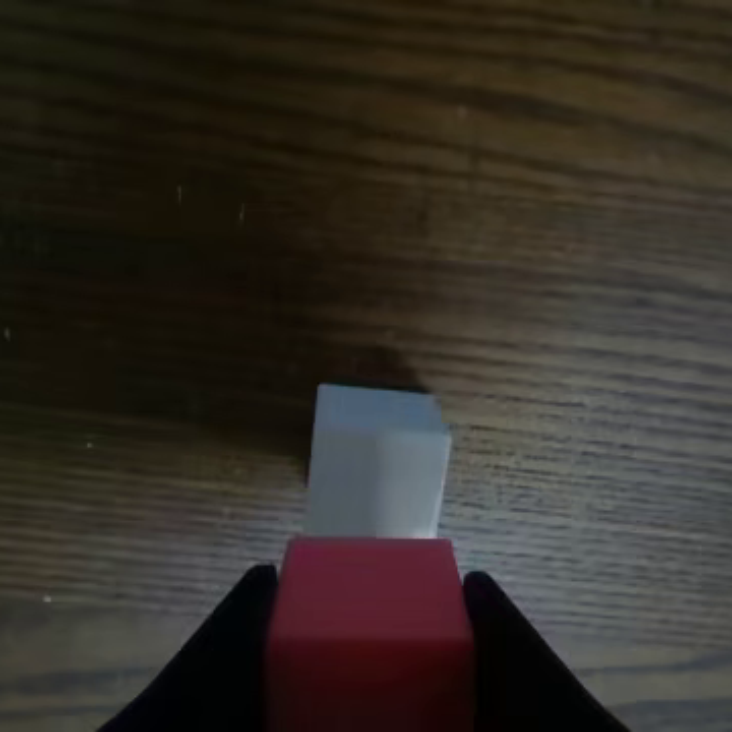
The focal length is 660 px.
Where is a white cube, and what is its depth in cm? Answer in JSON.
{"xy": [381, 466], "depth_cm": 12.3}
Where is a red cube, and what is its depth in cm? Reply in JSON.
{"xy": [371, 651], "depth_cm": 8.1}
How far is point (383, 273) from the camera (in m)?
0.141
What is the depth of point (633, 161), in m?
0.138
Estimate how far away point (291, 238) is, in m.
0.139
